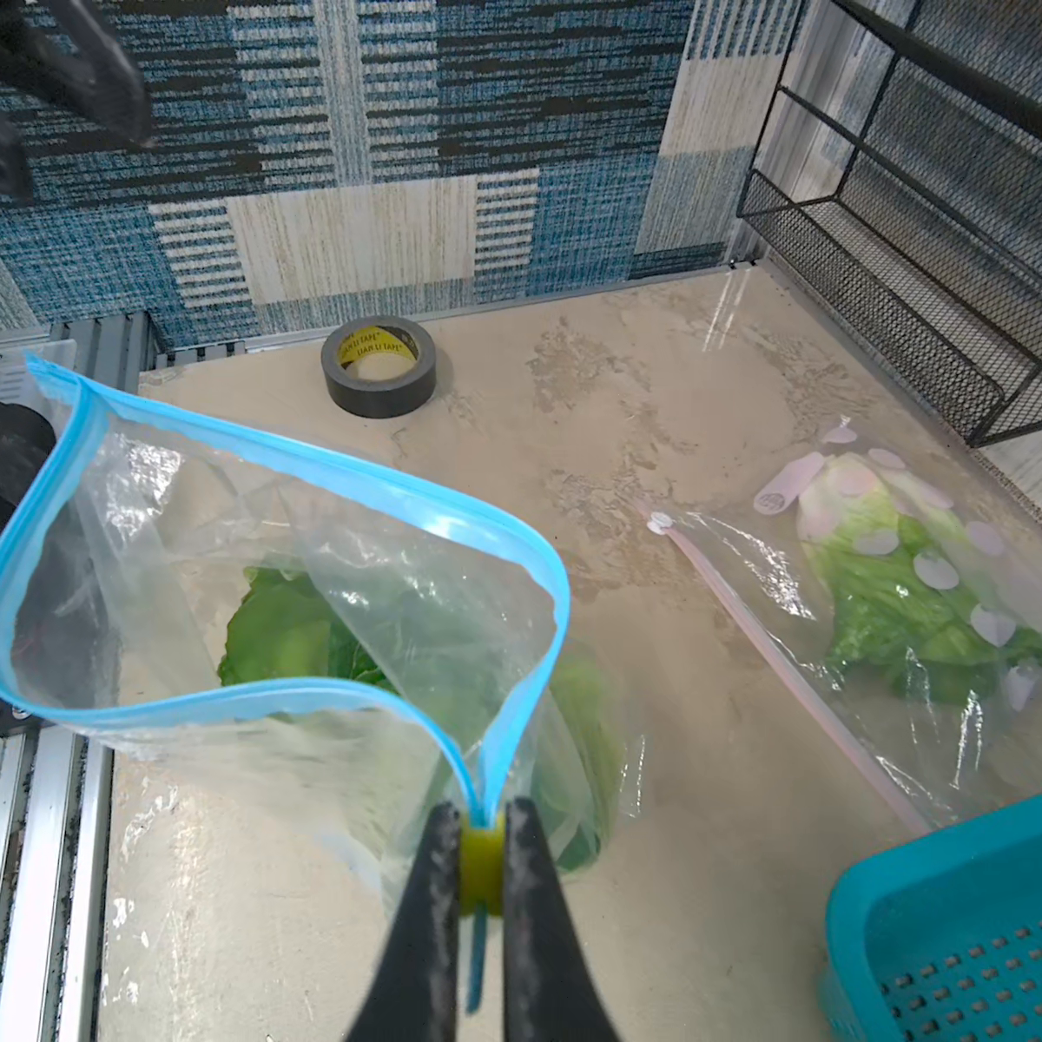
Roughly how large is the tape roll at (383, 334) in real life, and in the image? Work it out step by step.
Real span ≈ 10.3 cm
Edges: (322, 367), (435, 367)
Span in the image = 435 - 322 = 113 px
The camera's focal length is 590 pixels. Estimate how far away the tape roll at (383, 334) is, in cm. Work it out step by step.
Distance from the camera = focal length * real span / span in the image = 590 * 10.3 / 113 = 53.8 cm
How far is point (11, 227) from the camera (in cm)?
53.6
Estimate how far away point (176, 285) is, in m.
0.614
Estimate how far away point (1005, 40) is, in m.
0.475
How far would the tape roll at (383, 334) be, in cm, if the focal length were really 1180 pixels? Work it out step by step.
Distance from the camera = focal length * real span / span in the image = 1180 * 10.3 / 113 = 107.6 cm
